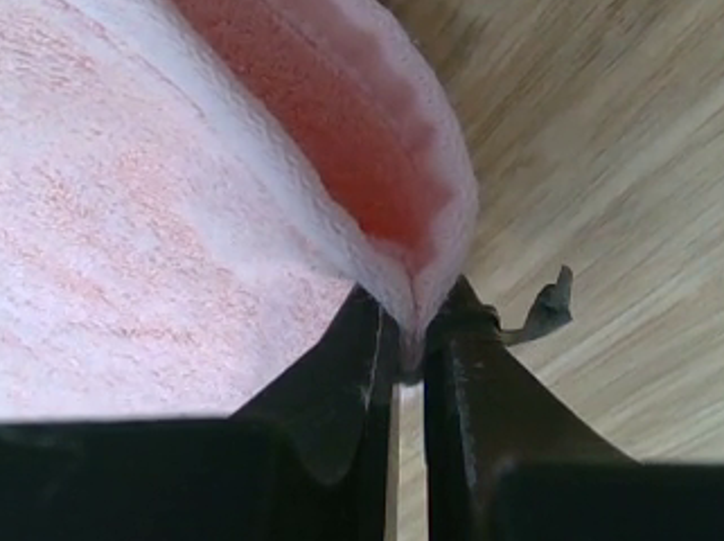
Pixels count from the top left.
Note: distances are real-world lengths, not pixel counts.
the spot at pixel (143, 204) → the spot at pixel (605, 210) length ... 3.5 inches
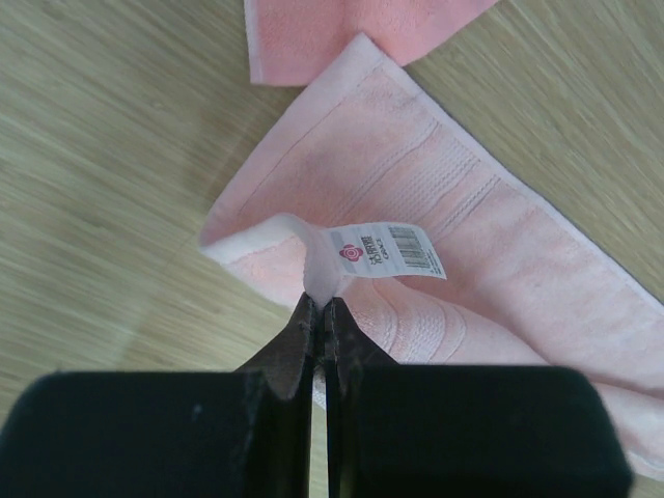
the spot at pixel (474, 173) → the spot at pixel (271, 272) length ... 5.9 inches
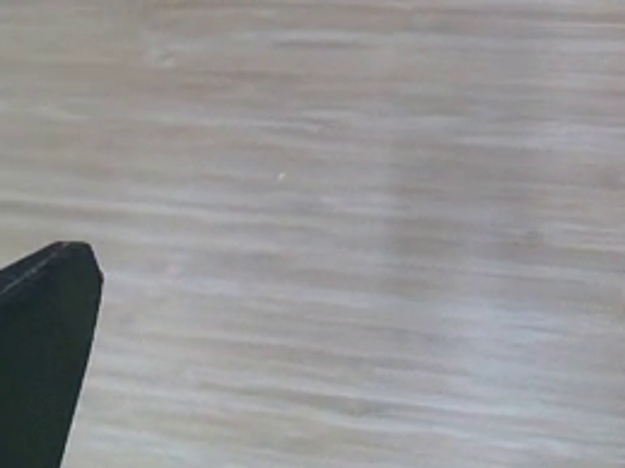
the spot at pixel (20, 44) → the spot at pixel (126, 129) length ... 2.3 inches
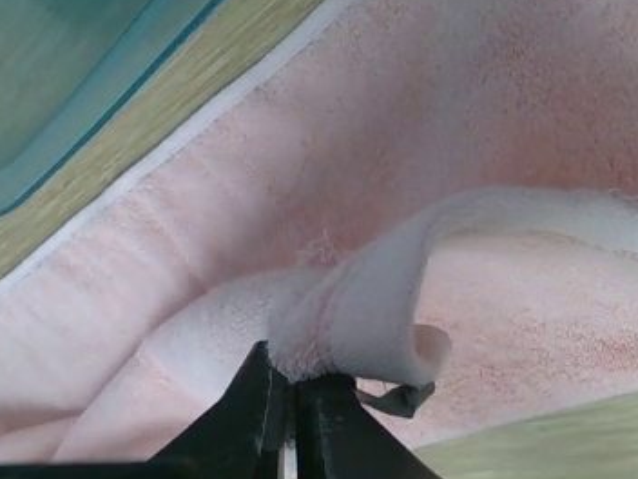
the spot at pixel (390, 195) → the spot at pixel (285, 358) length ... 5.2 inches
